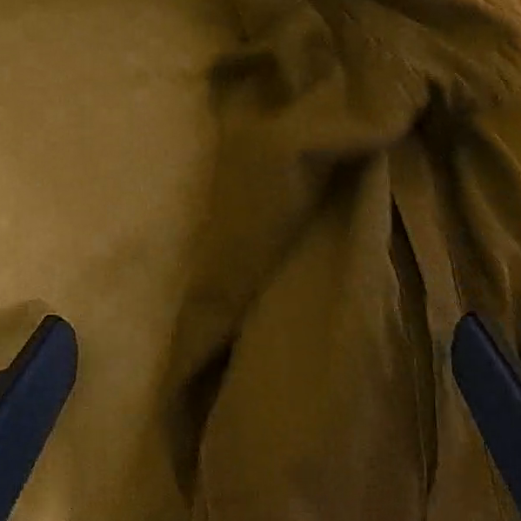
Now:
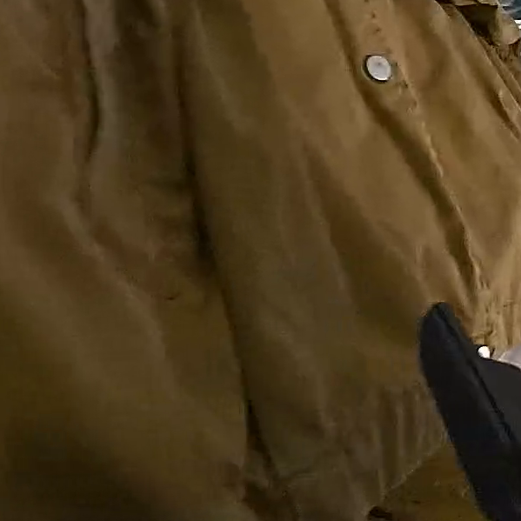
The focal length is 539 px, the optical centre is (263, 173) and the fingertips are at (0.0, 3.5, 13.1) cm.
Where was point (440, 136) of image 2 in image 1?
out of view
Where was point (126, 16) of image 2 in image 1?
[467, 275]
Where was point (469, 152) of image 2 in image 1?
out of view
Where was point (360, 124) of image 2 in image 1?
out of view
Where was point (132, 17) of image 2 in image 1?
[474, 278]
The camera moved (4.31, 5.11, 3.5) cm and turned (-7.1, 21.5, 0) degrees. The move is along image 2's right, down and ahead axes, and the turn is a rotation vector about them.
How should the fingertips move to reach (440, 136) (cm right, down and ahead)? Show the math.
Same point in image 1: out of view, so can't triangulate
Depth: about 25.2 cm
Right of the camera: about 8.6 cm
Down from the camera: about -1.8 cm
Offset = (right, down, depth) - fingertips = (8.6, -1.8, 25.2) - (0.0, 3.5, 13.1) = (8.6, -5.3, 12.1) cm
Is that point where the fingertips would close? no
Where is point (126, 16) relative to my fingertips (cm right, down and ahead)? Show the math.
Same point in image 1: (467, 275)
Lens distortion: too large to triangulate
Depth: about 15.3 cm
Right of the camera: about -4.1 cm
Down from the camera: about -4.7 cm
Offset = (right, down, depth) - fingertips = (-4.1, -4.7, 15.3) - (0.0, 3.5, 13.1) = (-4.1, -8.2, 2.2) cm
Is that point where the fingertips would close? no
